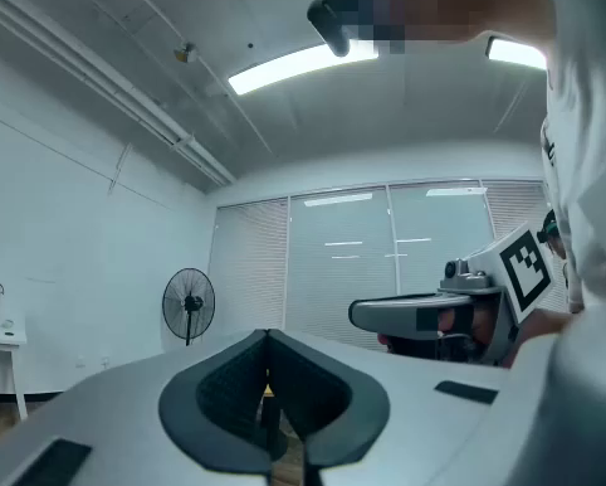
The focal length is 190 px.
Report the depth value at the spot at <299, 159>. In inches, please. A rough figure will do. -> 100
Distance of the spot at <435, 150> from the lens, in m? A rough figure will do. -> 2.12
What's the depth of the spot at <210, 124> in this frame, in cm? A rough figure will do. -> 242
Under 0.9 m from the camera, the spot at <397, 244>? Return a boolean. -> False
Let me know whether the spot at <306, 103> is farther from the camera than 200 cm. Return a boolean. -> True
